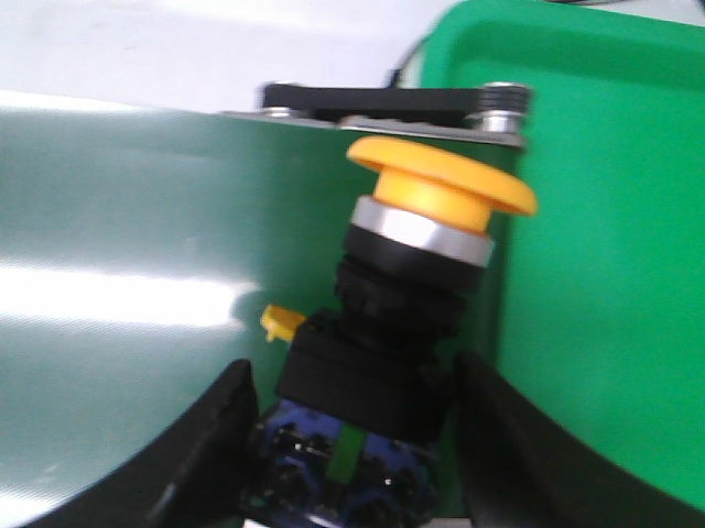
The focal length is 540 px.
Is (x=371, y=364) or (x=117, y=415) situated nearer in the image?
(x=371, y=364)

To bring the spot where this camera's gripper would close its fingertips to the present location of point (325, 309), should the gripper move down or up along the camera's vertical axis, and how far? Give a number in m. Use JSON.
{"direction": "up", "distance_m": 0.019}

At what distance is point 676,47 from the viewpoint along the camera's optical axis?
0.28 m

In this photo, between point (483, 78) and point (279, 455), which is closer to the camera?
point (279, 455)

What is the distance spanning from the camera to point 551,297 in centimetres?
28.9

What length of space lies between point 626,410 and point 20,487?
0.905ft

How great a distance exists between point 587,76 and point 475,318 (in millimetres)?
171

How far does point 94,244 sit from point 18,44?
134 millimetres

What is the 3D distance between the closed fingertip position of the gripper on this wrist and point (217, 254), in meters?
0.11

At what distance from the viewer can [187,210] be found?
0.21 metres

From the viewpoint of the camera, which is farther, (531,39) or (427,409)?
(531,39)

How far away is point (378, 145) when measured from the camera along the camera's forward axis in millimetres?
108

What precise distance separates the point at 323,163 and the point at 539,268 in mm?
141

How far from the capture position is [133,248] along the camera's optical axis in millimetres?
205

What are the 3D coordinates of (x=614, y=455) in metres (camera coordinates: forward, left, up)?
(0.279, -0.135, -0.105)

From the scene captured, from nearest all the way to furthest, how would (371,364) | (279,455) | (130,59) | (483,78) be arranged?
(279,455)
(371,364)
(130,59)
(483,78)

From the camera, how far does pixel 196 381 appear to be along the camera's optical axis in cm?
20.4

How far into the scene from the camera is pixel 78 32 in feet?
0.89

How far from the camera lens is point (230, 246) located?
210mm

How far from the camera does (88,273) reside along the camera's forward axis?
202 mm

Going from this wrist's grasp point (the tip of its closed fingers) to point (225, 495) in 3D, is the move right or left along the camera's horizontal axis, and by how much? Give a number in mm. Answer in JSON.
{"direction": "left", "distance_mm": 18}

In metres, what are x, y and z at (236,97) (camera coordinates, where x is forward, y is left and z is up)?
(0.281, 0.058, 0.080)

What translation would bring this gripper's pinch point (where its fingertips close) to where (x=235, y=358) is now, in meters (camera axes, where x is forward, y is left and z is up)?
(0.090, 0.046, -0.009)

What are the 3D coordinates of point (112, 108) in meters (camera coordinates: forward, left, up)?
(0.208, 0.090, 0.054)

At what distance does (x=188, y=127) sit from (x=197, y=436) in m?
0.15

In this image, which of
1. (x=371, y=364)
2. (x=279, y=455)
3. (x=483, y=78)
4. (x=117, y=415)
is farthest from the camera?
(x=483, y=78)

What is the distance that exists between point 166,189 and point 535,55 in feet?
0.68
